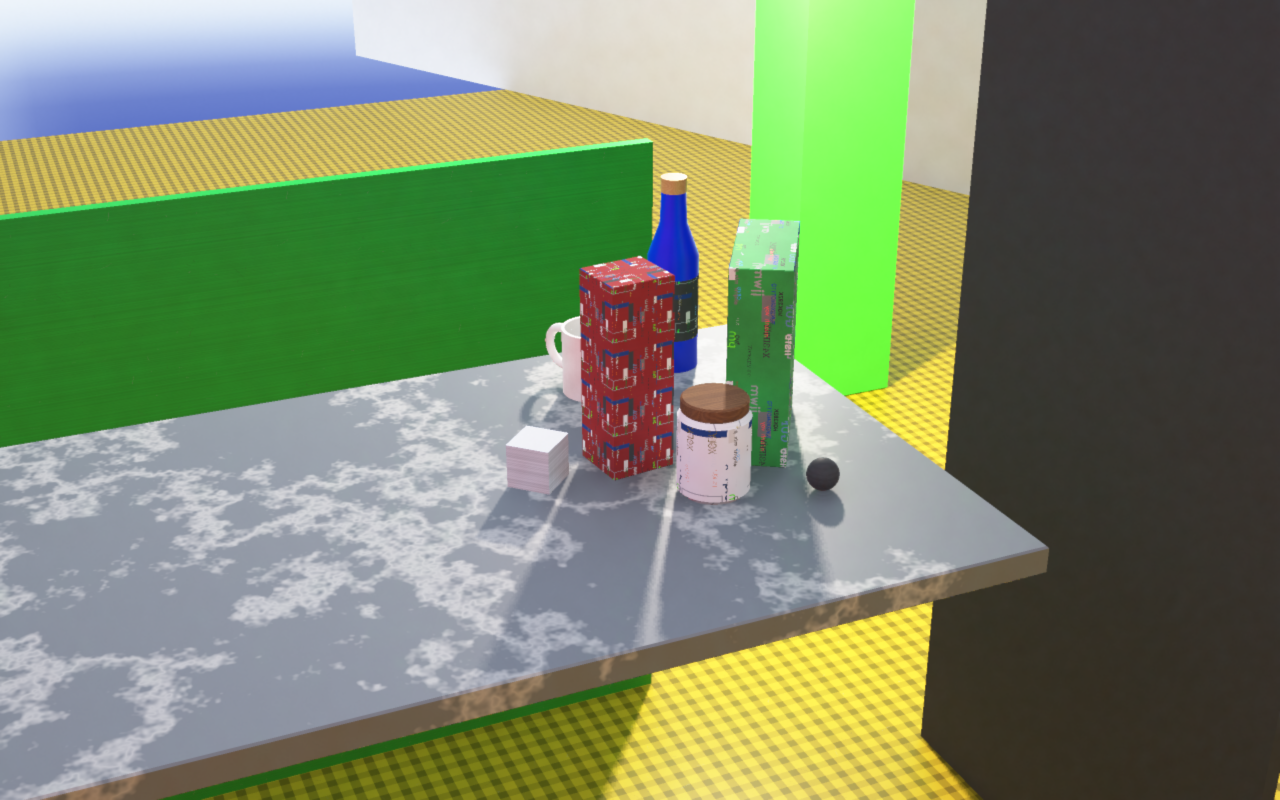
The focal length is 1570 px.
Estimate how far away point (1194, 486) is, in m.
1.778
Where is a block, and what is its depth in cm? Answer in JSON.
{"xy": [537, 460], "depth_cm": 156.5}
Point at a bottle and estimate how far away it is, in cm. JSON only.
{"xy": [681, 263], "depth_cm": 179.6}
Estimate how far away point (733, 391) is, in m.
1.551
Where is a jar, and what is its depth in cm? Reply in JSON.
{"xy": [714, 443], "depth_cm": 152.2}
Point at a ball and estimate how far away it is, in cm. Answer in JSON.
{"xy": [822, 474], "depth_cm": 156.3}
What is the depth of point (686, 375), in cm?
184.6
